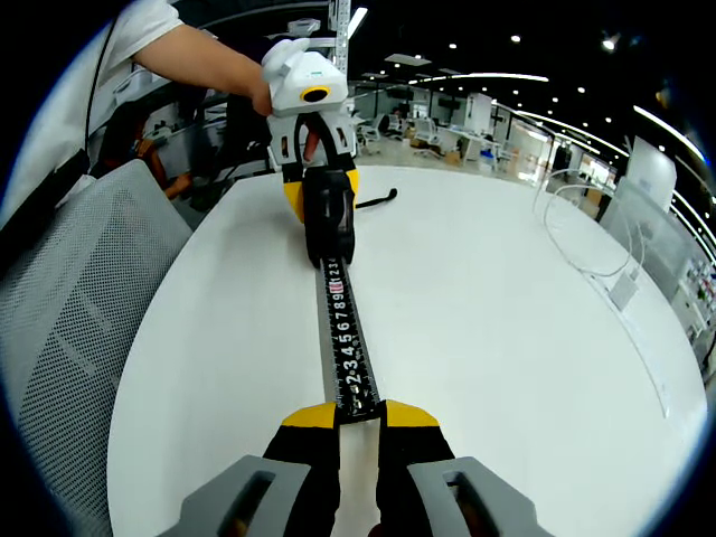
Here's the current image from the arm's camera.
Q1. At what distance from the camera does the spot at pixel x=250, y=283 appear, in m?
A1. 0.210 metres

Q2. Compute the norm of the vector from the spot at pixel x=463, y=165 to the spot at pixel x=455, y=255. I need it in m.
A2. 4.234 metres

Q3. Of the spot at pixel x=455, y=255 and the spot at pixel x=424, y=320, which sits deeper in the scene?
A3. the spot at pixel x=455, y=255

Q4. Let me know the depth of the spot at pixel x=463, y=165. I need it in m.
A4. 3.527 metres

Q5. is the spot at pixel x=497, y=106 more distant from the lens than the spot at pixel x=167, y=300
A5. yep

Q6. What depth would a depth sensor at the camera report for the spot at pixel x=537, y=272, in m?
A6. 0.229 metres

